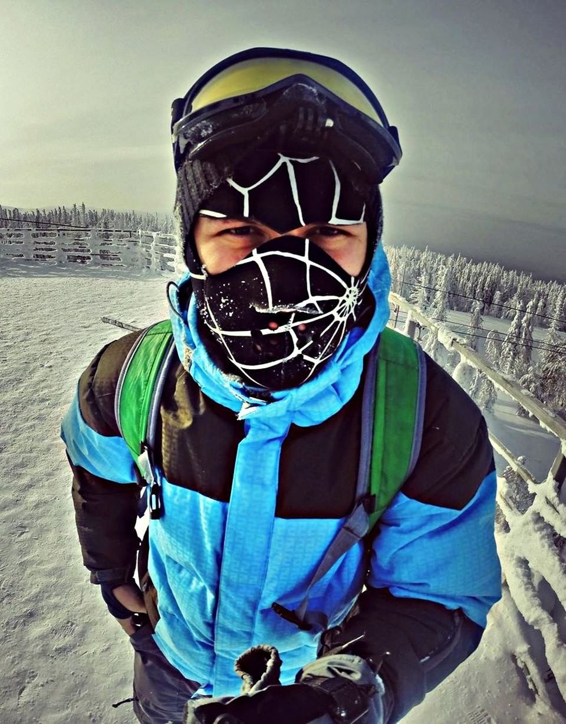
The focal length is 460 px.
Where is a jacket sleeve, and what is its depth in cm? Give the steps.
Location: (432, 557)
Edge pixels: (394, 719), (464, 395)
Apparent size = √((464 - 394)² + (719 - 395)²) = 331 px
Physical size ≈ 42.2 cm
Depth = focal length · physical size / apparent size = 460 · 42.2 / 331 = 58.6 cm
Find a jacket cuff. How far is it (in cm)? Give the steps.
Location: (112, 576)
Edge pixels: (91, 577), (133, 573)
Apparent size = √((133 - 91)² + (577 - 573)²) = 42 px
Physical size ≈ 7.6 cm
Depth = focal length · physical size / apparent size = 460 · 7.6 / 42 = 83.2 cm
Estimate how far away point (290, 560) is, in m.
0.603
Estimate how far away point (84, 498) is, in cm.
76.9
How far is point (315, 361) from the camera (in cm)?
60.5
